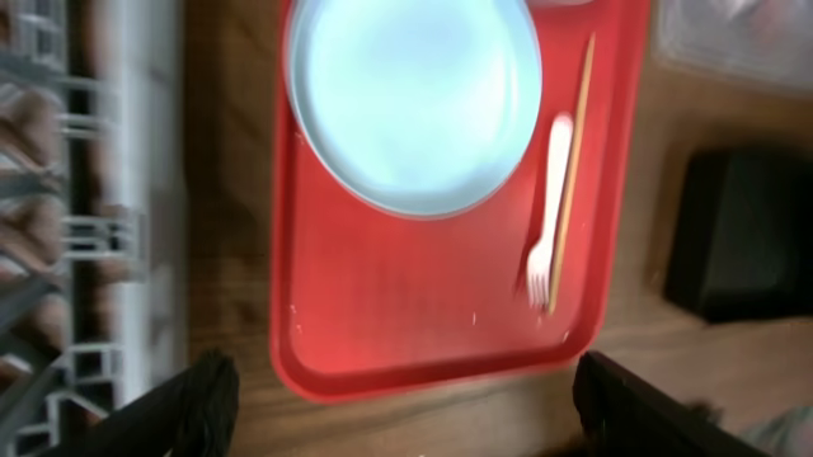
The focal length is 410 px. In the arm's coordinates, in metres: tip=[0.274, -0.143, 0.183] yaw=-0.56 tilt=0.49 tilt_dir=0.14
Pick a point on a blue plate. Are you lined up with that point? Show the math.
Blue plate: pixel (413, 94)
Spot straight below the gripper: (295, 239)
Offset right in the picture ≈ 0.083 m
Offset up in the picture ≈ 0.098 m
Picture right, in the arm's axes = (cos(yaw), sin(yaw)) = (cos(-0.56), sin(-0.56)) = (0.847, -0.531)
Picture up, in the arm's axes = (-sin(yaw), cos(yaw)) = (0.531, 0.847)
Move = offset right × picture right + offset up × picture up = 0.083 × (0.847, -0.531) + 0.098 × (0.531, 0.847) = (0.122, 0.039) m
New position = tip + move = (0.274, -0.143) + (0.122, 0.039) = (0.396, -0.104) m
Distance to move = √(0.122² + 0.039²) = 0.128 m
Lined up (within 0.02 m)? 0.128 ≥ 0.02, so no
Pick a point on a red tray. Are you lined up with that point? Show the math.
Red tray: pixel (382, 335)
Spot straight below the gripper: (295, 239)
Offset right in the picture ≈ 0.063 m
Offset up in the picture ≈ -0.078 m
Picture right, in the arm's axes = (cos(yaw), sin(yaw)) = (cos(-0.56), sin(-0.56)) = (0.847, -0.531)
Picture up, in the arm's axes = (-sin(yaw), cos(yaw)) = (0.531, 0.847)
Move = offset right × picture right + offset up × picture up = 0.063 × (0.847, -0.531) + (-0.078) × (0.531, 0.847) = (0.012, -0.100) m
New position = tip + move = (0.274, -0.143) + (0.012, -0.100) = (0.286, -0.243) m
Distance to move = √(0.012² + (-0.100)²) = 0.101 m
Lined up (within 0.02 m)? 0.101 ≥ 0.02, so no
